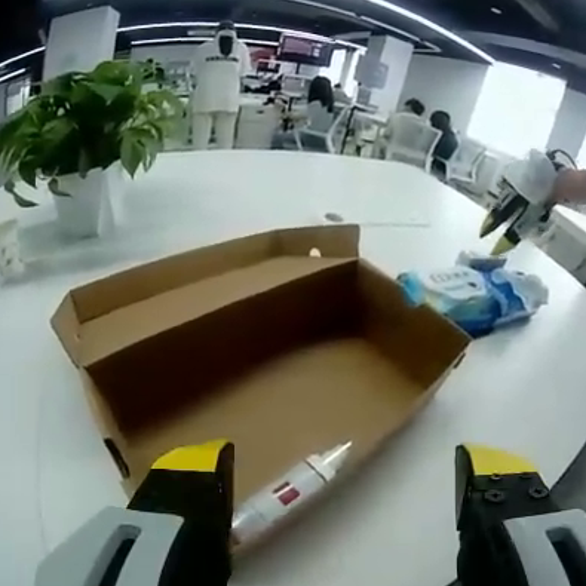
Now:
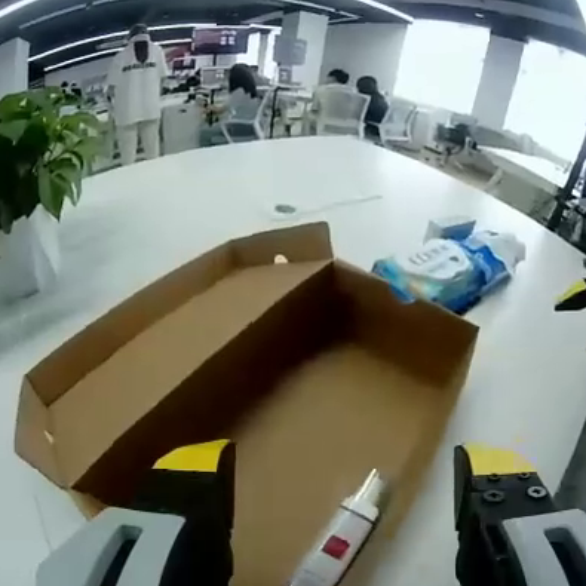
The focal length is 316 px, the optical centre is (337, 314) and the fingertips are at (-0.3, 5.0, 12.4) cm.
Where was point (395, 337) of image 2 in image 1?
[396, 337]
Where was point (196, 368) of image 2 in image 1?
[217, 310]
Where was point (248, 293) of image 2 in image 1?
[279, 271]
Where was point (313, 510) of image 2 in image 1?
[276, 458]
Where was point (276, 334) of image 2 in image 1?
[293, 308]
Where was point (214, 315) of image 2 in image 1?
[243, 280]
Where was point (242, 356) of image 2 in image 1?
[258, 316]
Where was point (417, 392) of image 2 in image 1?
[405, 387]
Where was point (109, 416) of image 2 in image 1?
[131, 332]
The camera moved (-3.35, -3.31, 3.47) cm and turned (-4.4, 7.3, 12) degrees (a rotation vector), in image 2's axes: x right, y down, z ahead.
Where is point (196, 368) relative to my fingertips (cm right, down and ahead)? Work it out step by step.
Same point in image 1: (217, 310)
Lens distortion: too large to triangulate
Depth by eye ≈ 18.8 cm
Right of the camera ≈ -9.1 cm
Down from the camera ≈ 3.5 cm
From the fingertips = (right, down, depth) - fingertips = (-9.1, 3.5, 18.8) - (-0.3, 5.0, 12.4) = (-8.8, -1.5, 6.4) cm
Is that point where the fingertips would close? no
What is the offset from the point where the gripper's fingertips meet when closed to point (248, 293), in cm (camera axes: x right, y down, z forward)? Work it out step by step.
Same point in image 1: (279, 271)
Lens distortion: small
Without the rotation = (279, 271) rotated by (4.4, -7.3, -12) degrees = (225, 262)
Parallax in y = 262 - 293 = -31 px
Pixels from centre = 262 - 314 = -52 px
Depth = (focal length × move down - pixels from centre × move ahead) / parallax = (316 × (-3.31) - (-52) × 3.47) / (-31) = (-1045.96 - (-180.44)) / (-31) = -865.52 / (-31) = 27.9 cm
Right of the camera ≈ -8.1 cm
Down from the camera ≈ -2.0 cm
From the fingertips = (right, down, depth) - fingertips = (-8.1, -2.0, 27.9) - (-0.3, 5.0, 12.4) = (-7.8, -7.0, 15.5) cm
Is that point where the fingertips would close? no
